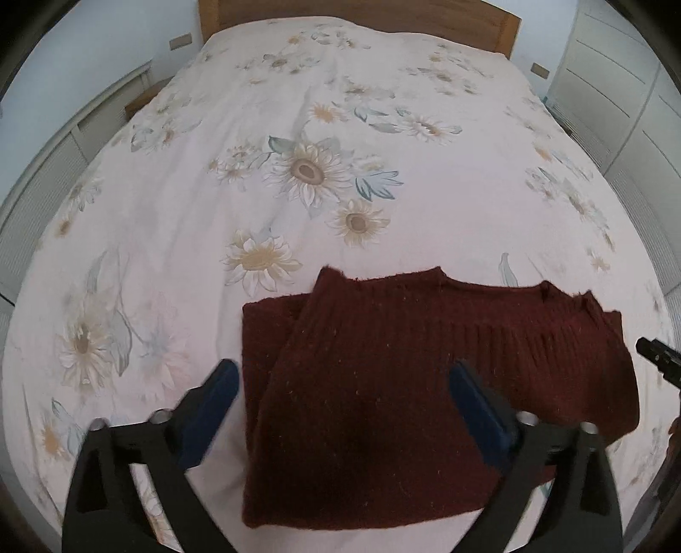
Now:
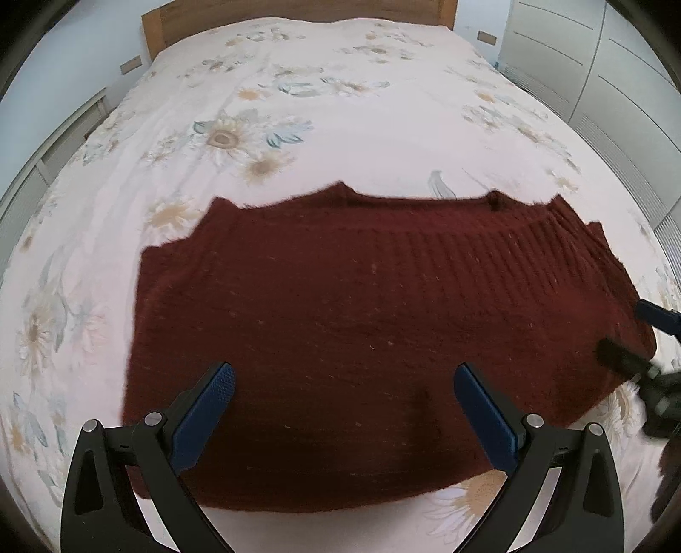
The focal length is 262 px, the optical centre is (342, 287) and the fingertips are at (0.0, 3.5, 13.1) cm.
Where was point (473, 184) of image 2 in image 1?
[531, 269]
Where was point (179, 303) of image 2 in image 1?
[306, 380]
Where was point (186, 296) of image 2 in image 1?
[311, 374]
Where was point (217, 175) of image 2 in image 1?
[309, 219]
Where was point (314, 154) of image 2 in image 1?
[406, 216]
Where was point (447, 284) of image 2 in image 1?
[507, 378]
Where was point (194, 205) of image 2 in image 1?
[290, 253]
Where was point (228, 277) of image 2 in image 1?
[345, 357]
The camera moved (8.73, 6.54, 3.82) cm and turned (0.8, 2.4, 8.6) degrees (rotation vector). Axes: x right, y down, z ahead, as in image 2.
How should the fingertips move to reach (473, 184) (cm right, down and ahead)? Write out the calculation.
Match in image 1: (531, 269)
Lens distortion: too large to triangulate
Estimated depth ≈ 26.9 cm
Right of the camera ≈ 15.8 cm
Down from the camera ≈ -12.4 cm
From the fingertips = (right, down, depth) - fingertips = (15.8, -12.4, 26.9) - (0.0, 3.5, 13.1) = (15.8, -15.9, 13.8) cm
Between the fingers? no
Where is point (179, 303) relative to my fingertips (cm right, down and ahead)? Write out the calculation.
Match in image 1: (306, 380)
Lens distortion: too large to triangulate
Estimated depth ≈ 15.9 cm
Right of the camera ≈ -11.6 cm
Down from the camera ≈ 1.1 cm
From the fingertips = (right, down, depth) - fingertips = (-11.6, 1.1, 15.9) - (0.0, 3.5, 13.1) = (-11.6, -2.4, 2.8) cm
Between the fingers? no
